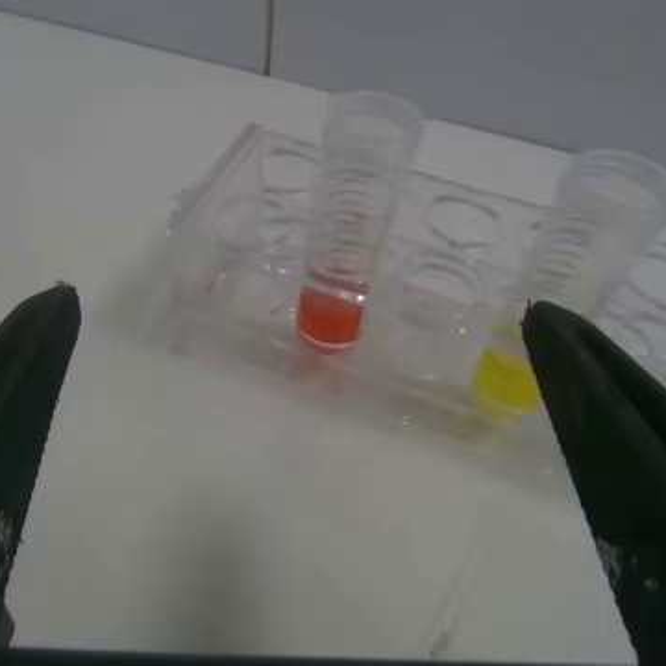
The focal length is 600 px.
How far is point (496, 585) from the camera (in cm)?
21.2
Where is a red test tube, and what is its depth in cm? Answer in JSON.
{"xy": [337, 235], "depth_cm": 21.7}
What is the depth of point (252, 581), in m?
0.211
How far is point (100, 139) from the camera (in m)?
0.390
